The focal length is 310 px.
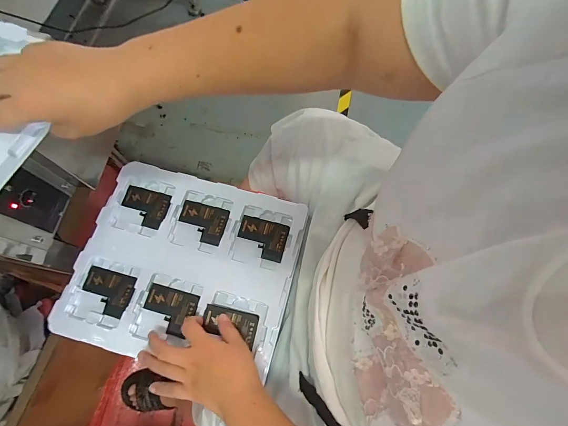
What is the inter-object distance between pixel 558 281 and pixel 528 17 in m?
0.126

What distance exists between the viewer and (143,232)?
48.7 centimetres

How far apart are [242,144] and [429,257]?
3.618ft

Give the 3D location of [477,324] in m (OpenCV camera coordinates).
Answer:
(0.098, 0.057, 0.157)

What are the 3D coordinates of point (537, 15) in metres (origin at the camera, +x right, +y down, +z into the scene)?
(0.119, -0.093, 0.146)

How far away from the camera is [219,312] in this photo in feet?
1.450

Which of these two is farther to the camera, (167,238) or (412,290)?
(167,238)

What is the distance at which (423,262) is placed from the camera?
21.1 cm

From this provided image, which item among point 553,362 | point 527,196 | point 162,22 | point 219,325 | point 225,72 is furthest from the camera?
point 162,22

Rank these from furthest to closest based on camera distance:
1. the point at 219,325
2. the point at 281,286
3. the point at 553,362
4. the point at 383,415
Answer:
the point at 281,286 > the point at 219,325 > the point at 383,415 > the point at 553,362

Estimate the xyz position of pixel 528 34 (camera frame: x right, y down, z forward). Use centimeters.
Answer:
(11.8, -8.6, 15.0)

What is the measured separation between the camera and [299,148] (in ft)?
1.960

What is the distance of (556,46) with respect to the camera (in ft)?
0.467

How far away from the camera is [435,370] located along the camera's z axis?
176 millimetres

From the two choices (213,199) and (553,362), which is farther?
(213,199)

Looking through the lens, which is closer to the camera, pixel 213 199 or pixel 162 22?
pixel 213 199

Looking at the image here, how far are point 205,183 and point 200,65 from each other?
28.0 cm

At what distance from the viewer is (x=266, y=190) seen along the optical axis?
0.651m

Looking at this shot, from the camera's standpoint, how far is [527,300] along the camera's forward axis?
0.151m

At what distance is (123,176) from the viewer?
51.0 cm

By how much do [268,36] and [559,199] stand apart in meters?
0.213

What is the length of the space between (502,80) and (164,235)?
1.491 ft

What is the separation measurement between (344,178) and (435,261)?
0.955ft
